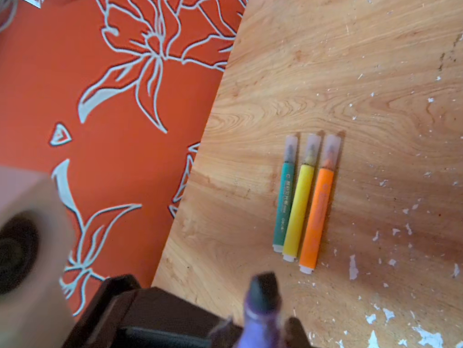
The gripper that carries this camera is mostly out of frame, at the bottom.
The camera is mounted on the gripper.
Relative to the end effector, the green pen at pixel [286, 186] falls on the right.
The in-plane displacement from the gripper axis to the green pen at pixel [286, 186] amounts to 0.035 meters to the right and 0.103 meters down.
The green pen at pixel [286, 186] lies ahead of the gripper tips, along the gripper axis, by 0.249 meters.
